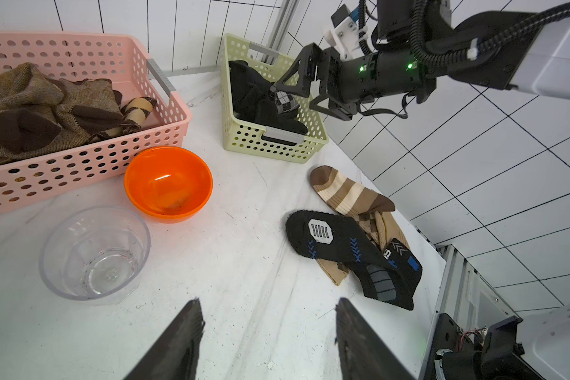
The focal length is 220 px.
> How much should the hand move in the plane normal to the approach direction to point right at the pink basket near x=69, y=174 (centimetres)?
The alignment correction needed for the pink basket near x=69, y=174 in the tool frame is 23.7 cm to the left and 3.0 cm down.
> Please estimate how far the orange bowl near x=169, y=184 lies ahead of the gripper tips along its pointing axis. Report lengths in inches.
The orange bowl near x=169, y=184 is 9.5 in ahead.
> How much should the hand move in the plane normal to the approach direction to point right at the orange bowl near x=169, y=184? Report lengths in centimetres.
To center the orange bowl near x=169, y=184 on the tool axis, the gripper moves 14.0 cm to the left and 7.1 cm down.
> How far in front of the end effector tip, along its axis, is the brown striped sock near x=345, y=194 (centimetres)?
Roughly 34.9 cm ahead of the tips.
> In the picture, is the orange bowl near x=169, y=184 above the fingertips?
Yes.
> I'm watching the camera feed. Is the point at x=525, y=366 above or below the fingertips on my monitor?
In the photo, the point at x=525, y=366 is below the fingertips.
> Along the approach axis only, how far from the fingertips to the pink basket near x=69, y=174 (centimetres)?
18.9 cm.
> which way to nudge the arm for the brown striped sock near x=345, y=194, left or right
From what I can see, right.
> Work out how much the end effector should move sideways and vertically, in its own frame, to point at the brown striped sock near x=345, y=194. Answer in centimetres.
Move the gripper 18.0 cm to the right and 15.0 cm down.
